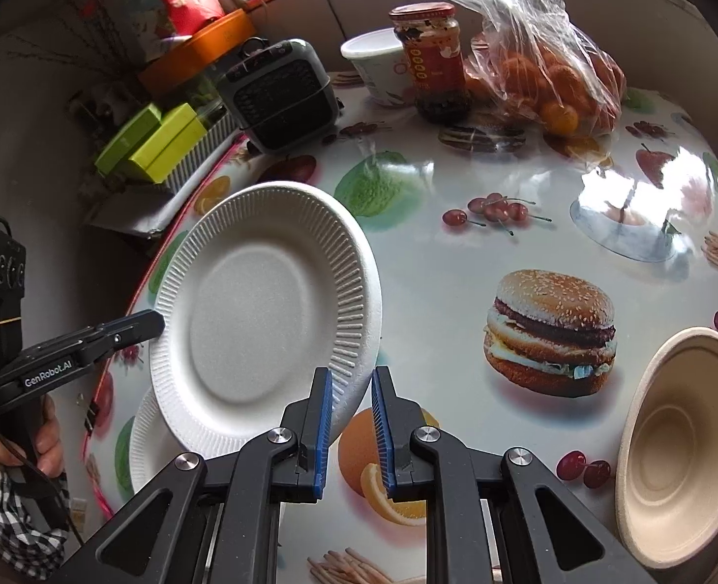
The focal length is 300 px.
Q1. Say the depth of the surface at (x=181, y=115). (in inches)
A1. Around 16.4 inches.

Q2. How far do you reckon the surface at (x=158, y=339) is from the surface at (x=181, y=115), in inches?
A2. Around 18.4 inches.

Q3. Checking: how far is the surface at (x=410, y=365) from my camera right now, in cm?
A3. Around 18.4 centimetres.

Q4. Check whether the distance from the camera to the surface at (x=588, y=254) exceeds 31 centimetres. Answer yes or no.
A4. No.

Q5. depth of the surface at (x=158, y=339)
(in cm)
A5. Around 17.9 centimetres.

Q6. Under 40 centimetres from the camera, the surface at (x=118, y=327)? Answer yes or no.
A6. Yes.

